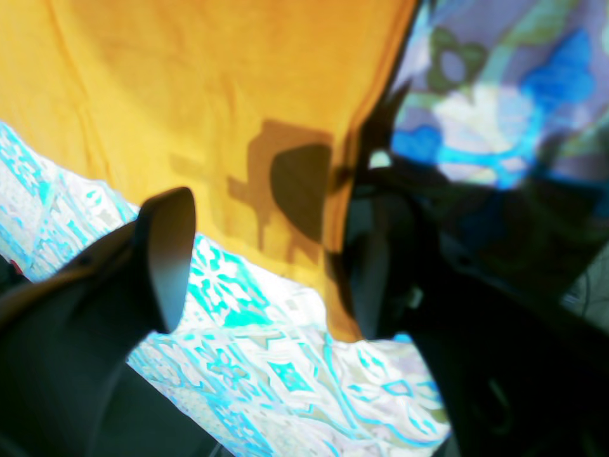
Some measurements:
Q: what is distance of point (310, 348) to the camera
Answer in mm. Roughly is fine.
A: About 202 mm
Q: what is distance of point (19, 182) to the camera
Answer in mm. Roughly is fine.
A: About 355 mm
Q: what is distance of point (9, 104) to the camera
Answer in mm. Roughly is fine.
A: About 254 mm
